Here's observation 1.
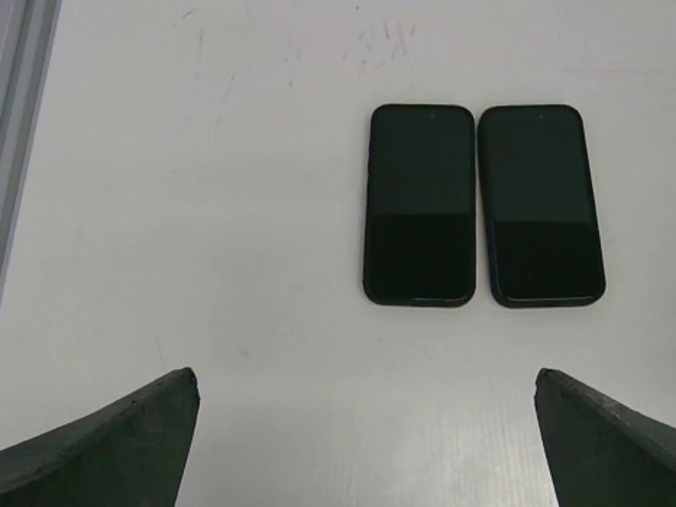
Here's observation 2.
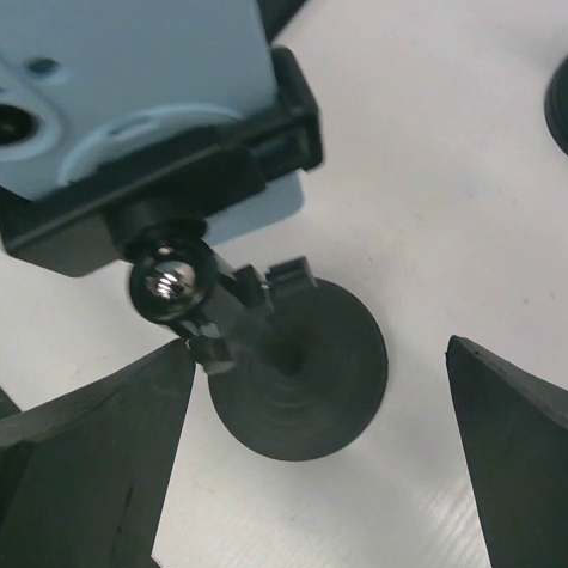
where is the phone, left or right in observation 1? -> Right.
